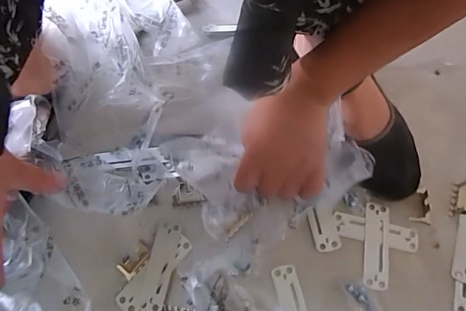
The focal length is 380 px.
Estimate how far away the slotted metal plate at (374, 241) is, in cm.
42.3
